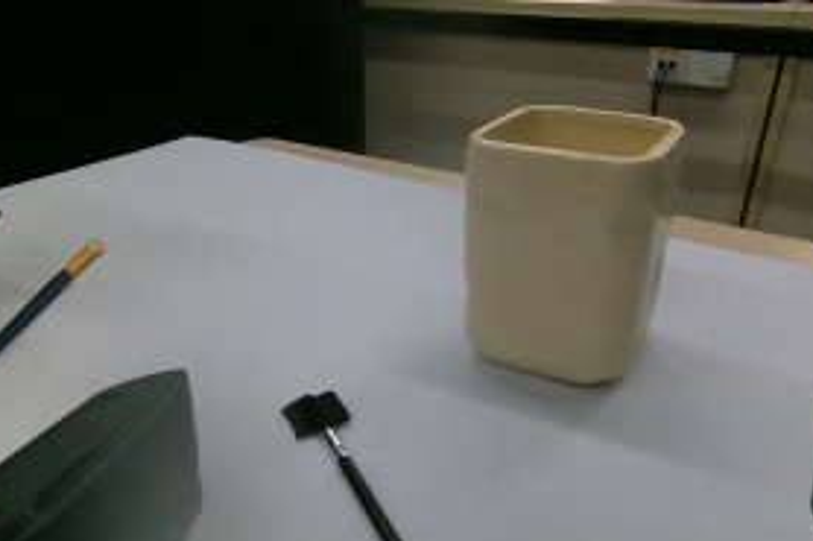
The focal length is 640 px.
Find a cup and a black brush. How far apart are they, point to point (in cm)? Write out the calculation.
Cup: pixel (574, 241), depth ≈ 25.7 cm
Black brush: pixel (393, 539), depth ≈ 22.2 cm
Gap across the image ≈ 13.1 cm
Depth gap = 25.7 − 22.2 = 3.5 cm
Straight-line distance = √(gap across the image² + depth gap²) = √(13.1² + 3.5²) = 13.6 cm
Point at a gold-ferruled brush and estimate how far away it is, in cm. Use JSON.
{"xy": [24, 311], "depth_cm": 36.1}
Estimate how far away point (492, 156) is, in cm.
25.9
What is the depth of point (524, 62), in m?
1.545
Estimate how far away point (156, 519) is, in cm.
7.8
